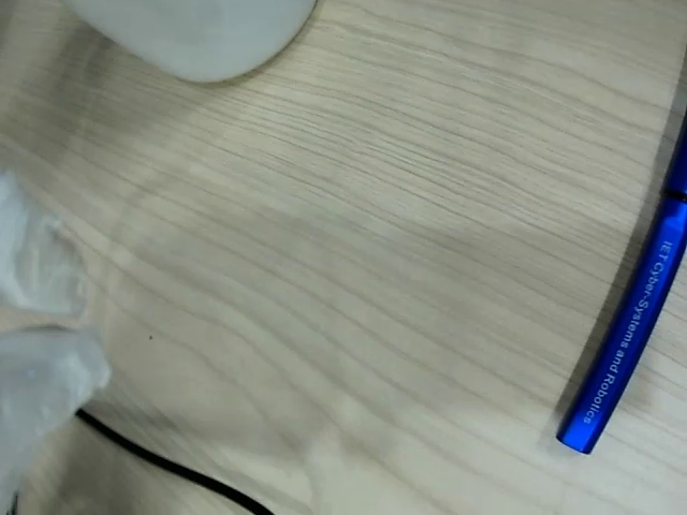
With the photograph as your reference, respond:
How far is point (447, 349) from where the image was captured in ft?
0.597

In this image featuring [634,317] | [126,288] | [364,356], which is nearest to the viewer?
[634,317]

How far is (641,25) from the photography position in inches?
7.02

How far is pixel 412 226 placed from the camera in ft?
0.635

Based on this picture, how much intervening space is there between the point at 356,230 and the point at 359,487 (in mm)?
80

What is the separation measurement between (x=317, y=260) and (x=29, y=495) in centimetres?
18.3

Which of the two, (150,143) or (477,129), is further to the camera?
(150,143)

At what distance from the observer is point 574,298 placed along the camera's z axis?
17.1 centimetres

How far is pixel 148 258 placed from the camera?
0.232m

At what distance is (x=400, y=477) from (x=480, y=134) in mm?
106

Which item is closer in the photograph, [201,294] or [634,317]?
[634,317]

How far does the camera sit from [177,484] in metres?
0.207

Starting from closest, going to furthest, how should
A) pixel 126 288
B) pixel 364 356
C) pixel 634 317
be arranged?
pixel 634 317, pixel 364 356, pixel 126 288

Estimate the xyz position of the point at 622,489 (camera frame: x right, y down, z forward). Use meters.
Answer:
(0.069, 0.060, 0.154)

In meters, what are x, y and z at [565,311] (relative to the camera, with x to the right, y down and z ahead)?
(0.053, 0.011, 0.171)

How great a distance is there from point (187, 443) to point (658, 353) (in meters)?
0.157

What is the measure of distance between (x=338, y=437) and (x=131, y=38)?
0.149m

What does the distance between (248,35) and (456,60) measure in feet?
0.236

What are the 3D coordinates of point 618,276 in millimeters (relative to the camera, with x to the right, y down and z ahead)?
(69, 1, 167)

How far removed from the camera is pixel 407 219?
19.5cm

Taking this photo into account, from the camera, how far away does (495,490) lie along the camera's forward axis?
16.8 centimetres

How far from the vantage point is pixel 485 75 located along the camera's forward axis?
19.5cm
